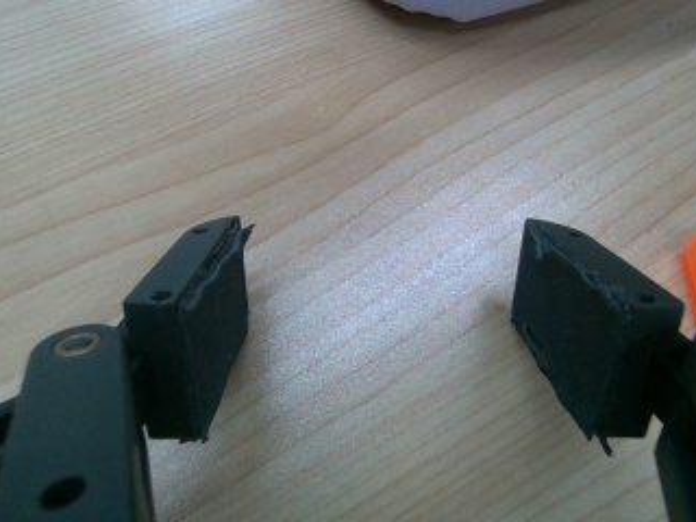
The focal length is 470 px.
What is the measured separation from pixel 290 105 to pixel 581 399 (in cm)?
10.5

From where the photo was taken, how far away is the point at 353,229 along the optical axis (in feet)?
0.38

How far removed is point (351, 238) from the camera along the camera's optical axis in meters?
0.12

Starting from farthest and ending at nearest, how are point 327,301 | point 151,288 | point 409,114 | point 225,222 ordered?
point 409,114 → point 327,301 → point 225,222 → point 151,288

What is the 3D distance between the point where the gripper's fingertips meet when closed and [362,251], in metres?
0.007

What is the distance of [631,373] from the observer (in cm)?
6.5

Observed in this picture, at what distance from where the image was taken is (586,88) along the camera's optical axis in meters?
0.14

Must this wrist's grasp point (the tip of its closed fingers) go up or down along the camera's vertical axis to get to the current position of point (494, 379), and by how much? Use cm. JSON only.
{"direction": "down", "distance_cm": 3.0}

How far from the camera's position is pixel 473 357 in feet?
0.34

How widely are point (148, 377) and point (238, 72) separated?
10.3 cm

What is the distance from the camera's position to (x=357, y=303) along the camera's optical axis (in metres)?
0.11

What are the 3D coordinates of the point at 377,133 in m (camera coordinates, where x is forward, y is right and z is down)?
(0.131, 0.008, -0.035)

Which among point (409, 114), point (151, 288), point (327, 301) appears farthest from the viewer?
point (409, 114)

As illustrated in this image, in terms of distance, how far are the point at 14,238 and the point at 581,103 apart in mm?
157

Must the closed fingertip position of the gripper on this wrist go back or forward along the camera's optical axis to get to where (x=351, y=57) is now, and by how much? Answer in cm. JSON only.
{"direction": "forward", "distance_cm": 3.6}

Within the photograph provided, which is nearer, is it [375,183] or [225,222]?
[225,222]

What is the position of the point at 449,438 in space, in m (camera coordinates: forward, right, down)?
(0.095, 0.020, 0.036)

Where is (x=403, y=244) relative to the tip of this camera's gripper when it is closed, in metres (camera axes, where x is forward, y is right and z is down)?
(0.007, 0.008, 0.001)

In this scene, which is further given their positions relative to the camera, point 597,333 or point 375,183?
point 375,183

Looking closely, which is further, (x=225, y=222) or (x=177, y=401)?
(x=225, y=222)

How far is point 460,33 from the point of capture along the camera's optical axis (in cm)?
15.0

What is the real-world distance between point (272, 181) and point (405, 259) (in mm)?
40

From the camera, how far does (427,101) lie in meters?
0.14

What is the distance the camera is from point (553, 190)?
0.12 metres

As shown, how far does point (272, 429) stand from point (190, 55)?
0.11 m

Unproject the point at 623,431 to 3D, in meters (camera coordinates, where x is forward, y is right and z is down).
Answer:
(0.068, 0.040, 0.025)

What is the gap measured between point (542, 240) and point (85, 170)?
0.11 meters
